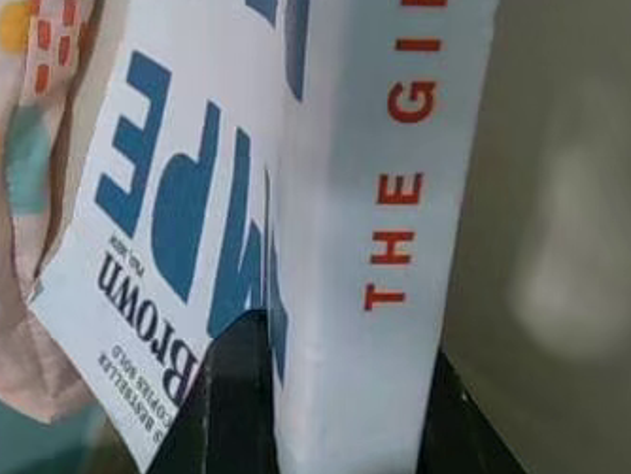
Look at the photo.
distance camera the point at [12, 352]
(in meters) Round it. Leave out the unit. 0.30
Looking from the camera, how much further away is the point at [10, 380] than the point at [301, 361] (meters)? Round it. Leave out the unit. 0.25
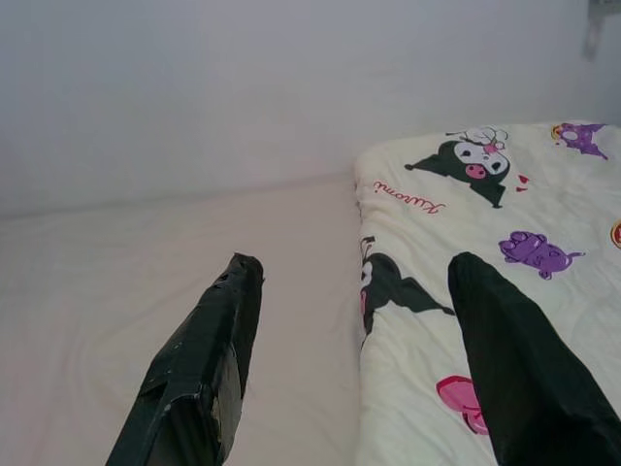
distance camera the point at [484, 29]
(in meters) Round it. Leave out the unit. 0.87
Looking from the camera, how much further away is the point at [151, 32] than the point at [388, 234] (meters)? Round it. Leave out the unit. 0.15
